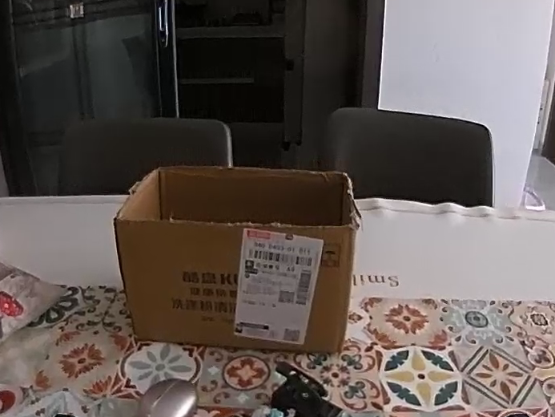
The physical width of the cardboard box seen at (227,257) comes out to 23.3 centimeters.
Along the camera's viewing axis, the cardboard box seen at (227,257) is 47.1 centimeters out.
